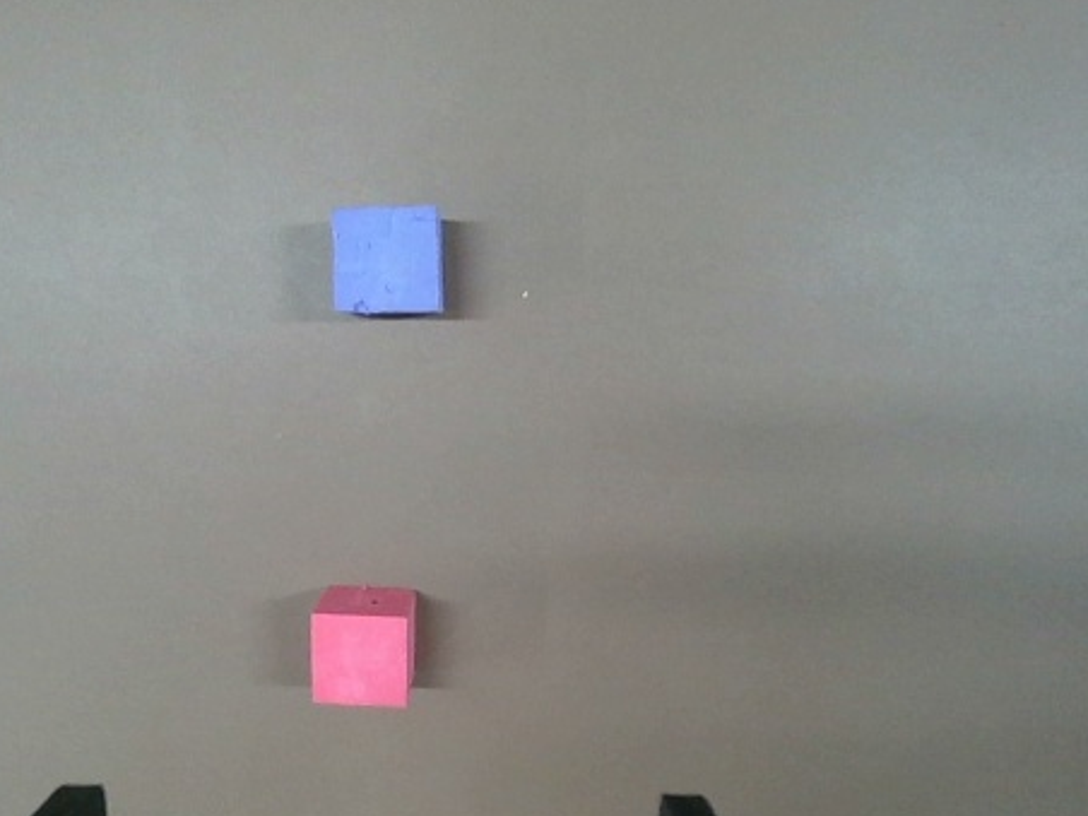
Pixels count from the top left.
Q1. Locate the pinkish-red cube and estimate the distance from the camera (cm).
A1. column 362, row 643, 57.9 centimeters

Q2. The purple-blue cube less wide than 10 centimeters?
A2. Yes.

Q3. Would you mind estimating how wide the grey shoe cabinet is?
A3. I don't see any grey shoe cabinet in this image.

